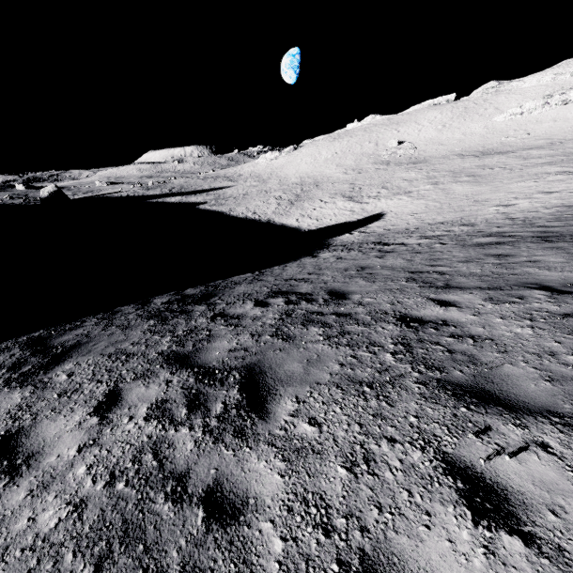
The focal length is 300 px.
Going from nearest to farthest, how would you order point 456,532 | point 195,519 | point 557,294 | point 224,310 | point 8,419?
point 456,532, point 195,519, point 8,419, point 557,294, point 224,310

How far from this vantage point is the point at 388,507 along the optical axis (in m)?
2.23

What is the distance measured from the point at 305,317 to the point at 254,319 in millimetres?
1124

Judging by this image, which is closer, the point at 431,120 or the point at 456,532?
the point at 456,532

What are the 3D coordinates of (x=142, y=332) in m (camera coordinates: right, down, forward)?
(-3.09, 0.99, 6.46)

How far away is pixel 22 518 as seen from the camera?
2.54 m

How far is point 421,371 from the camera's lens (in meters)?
3.71

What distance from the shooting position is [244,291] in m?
9.45

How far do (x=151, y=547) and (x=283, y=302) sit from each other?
5.47 m

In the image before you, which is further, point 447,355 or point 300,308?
point 300,308

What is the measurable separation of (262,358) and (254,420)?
1.33 meters

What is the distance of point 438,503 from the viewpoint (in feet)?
7.22

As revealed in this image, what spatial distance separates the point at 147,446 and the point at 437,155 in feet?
203

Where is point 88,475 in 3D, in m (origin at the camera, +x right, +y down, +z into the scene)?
(-1.87, 1.78, 2.86)

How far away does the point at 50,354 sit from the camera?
5.75 metres

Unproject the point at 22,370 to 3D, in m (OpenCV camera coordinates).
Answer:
(-4.60, 1.46, 5.26)

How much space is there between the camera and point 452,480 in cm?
234

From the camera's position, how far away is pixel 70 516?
250cm

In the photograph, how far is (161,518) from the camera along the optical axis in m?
2.41

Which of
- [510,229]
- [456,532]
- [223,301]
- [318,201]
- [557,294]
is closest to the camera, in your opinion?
[456,532]

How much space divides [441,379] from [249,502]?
2444mm

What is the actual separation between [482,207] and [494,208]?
1.36m

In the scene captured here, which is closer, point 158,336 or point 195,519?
point 195,519
